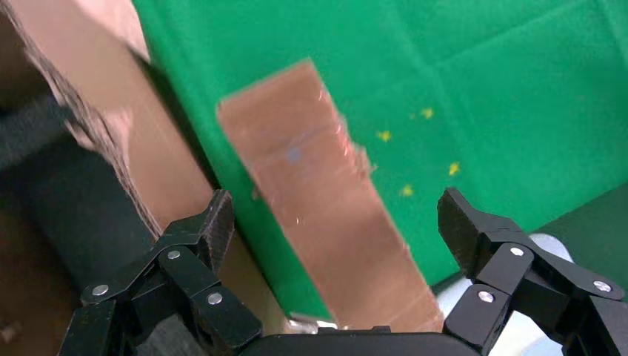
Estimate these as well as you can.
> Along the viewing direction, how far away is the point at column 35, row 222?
0.370 m.
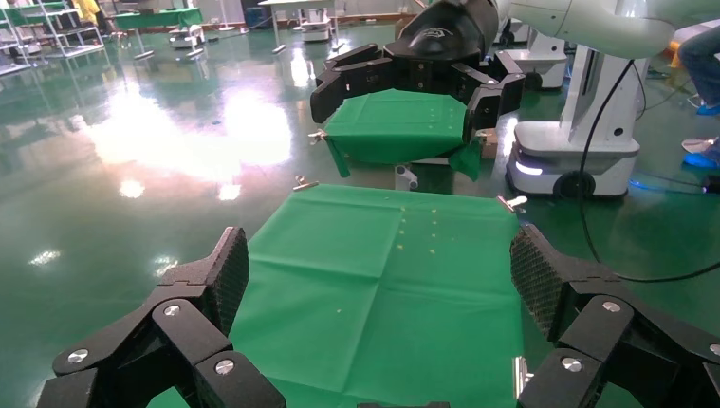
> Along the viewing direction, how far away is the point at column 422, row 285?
0.843 m.
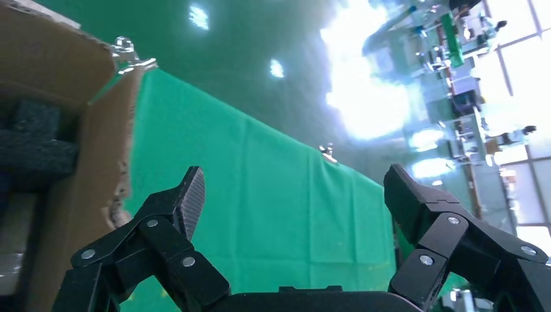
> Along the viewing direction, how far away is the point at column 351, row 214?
1.020 m.
